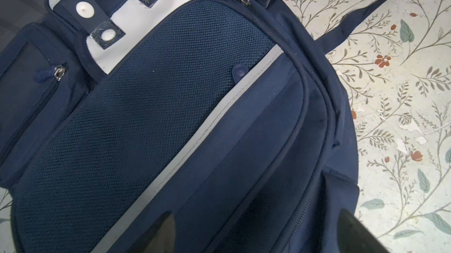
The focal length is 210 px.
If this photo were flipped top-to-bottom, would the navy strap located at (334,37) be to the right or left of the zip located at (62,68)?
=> right
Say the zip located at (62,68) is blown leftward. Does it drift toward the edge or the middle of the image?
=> the edge
